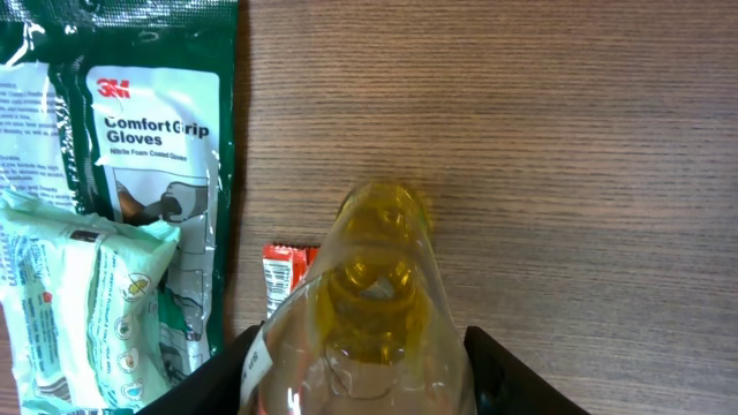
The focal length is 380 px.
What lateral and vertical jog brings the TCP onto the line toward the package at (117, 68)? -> 11.4 centimeters to the left; 5.8 centimeters up.
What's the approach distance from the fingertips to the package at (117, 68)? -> 10.7 centimeters.
